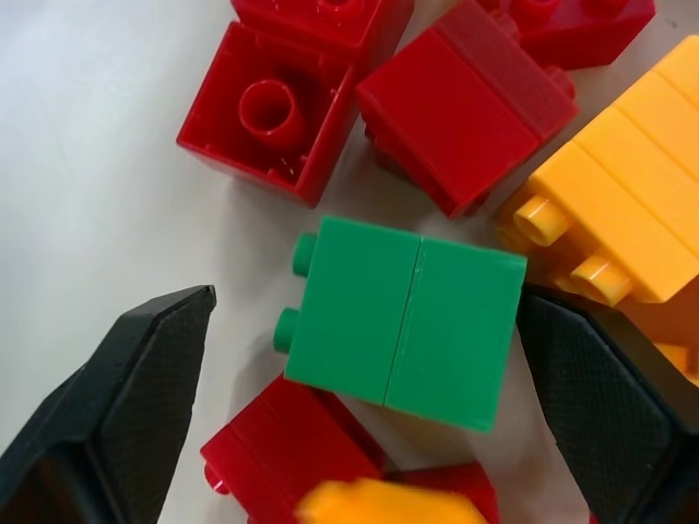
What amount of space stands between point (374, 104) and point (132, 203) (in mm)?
77

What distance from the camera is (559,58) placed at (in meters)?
0.100

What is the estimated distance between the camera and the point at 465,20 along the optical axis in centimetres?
8.4

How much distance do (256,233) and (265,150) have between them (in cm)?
2.3

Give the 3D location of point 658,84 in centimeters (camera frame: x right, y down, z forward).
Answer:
(6.0, -3.4, 8.1)

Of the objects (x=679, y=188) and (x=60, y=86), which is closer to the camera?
(x=679, y=188)

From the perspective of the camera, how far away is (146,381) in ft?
0.221

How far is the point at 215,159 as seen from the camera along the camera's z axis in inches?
3.57

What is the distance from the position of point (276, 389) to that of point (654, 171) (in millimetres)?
86

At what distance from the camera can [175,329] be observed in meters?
0.079

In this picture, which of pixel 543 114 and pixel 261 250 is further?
pixel 261 250

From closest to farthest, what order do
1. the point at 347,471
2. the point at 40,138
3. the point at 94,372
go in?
the point at 94,372 < the point at 347,471 < the point at 40,138

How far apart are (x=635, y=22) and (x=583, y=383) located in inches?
3.12

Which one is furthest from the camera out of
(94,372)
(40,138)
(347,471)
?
(40,138)

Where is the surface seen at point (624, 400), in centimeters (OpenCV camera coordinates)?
(4.1, 2.0, 6.3)

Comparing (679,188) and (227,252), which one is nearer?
(679,188)

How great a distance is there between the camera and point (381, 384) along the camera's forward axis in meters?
0.080

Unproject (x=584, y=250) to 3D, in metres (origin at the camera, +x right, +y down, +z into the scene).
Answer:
(0.047, -0.002, 0.084)

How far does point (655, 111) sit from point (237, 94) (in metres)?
0.085

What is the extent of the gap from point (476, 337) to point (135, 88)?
116 mm

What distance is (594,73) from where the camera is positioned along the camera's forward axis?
0.345ft

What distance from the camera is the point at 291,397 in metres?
0.094

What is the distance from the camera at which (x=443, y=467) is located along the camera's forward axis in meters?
0.101
